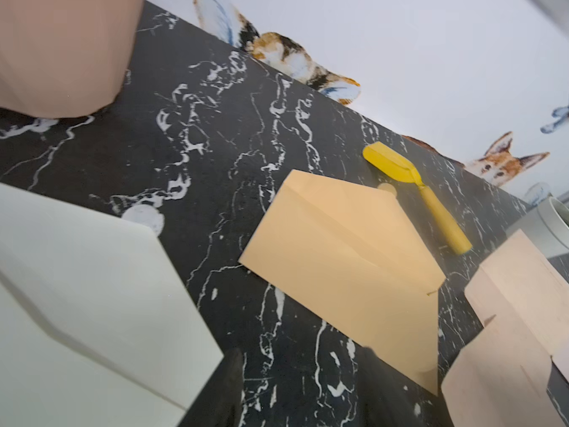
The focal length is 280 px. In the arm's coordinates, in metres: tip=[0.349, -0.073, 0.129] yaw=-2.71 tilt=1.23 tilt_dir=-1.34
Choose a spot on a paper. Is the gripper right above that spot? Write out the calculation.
Paper: pixel (337, 247)
Going straight down, the gripper lands at: (205, 409)
Gap right in the picture ≈ 0.108 m
Gap up in the picture ≈ 0.139 m
Picture right, in the arm's axes = (cos(yaw), sin(yaw)) = (cos(-2.71), sin(-2.71)) = (-0.908, -0.418)
Picture up, in the arm's axes = (-sin(yaw), cos(yaw)) = (0.418, -0.908)
Move = gap right * picture right + gap up * picture up = 0.108 * (-0.908, -0.418) + 0.139 * (0.418, -0.908) = (-0.040, -0.171) m
Goal = tip + move = (0.349, -0.073) + (-0.040, -0.171) = (0.309, -0.244) m
Distance to move = sqrt((-0.040)^2 + (-0.171)^2) = 0.176 m
Lined up (within 0.02 m)? 0.176 >= 0.02, so no
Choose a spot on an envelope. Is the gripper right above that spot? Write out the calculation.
Envelope: pixel (509, 425)
Going straight down, the gripper lands at: (205, 409)
Gap right in the picture ≈ 0.305 m
Gap up in the picture ≈ 0.003 m
Picture right, in the arm's axes = (cos(yaw), sin(yaw)) = (cos(-2.71), sin(-2.71)) = (-0.908, -0.418)
Picture up, in the arm's axes = (-sin(yaw), cos(yaw)) = (0.418, -0.908)
Move = gap right * picture right + gap up * picture up = 0.305 * (-0.908, -0.418) + 0.003 * (0.418, -0.908) = (-0.276, -0.130) m
Goal = tip + move = (0.349, -0.073) + (-0.276, -0.130) = (0.073, -0.203) m
Distance to move = sqrt((-0.276)^2 + (-0.130)^2) = 0.305 m
Lined up (within 0.02 m)? 0.305 >= 0.02, so no
